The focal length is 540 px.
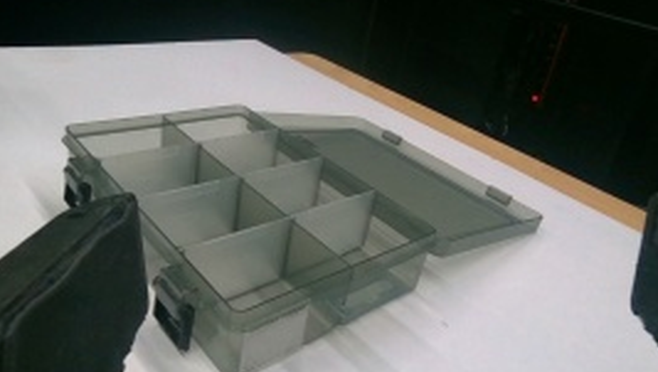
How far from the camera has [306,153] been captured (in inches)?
14.18

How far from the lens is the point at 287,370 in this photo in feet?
0.800

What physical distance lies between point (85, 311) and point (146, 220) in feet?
0.636

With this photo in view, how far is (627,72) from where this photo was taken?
168.4 cm

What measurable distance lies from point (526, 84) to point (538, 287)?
5.955 ft

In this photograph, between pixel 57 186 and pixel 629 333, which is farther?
pixel 57 186

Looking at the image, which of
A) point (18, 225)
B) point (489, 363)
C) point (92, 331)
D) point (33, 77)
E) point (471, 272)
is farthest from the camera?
point (33, 77)

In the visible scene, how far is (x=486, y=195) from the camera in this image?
423mm

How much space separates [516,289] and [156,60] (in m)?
0.460

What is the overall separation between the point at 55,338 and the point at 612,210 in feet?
1.666

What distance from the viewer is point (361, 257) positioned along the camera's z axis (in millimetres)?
327

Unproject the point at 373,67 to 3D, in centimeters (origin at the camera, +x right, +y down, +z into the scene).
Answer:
(14.0, -37.1, 167.4)

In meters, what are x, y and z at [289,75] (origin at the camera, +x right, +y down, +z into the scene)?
(-0.046, -0.132, 0.636)

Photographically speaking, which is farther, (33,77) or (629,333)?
(33,77)

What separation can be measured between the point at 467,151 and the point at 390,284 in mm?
264

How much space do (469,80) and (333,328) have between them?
1.524 metres

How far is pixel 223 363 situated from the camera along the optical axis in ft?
0.765

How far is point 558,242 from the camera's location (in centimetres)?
39.0

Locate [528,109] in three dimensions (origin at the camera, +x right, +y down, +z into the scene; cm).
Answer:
(75.4, -28.8, 199.9)

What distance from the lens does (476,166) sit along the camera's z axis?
0.490 m

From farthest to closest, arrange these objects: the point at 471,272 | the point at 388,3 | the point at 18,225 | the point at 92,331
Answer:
1. the point at 388,3
2. the point at 471,272
3. the point at 18,225
4. the point at 92,331

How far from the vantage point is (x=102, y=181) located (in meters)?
0.291
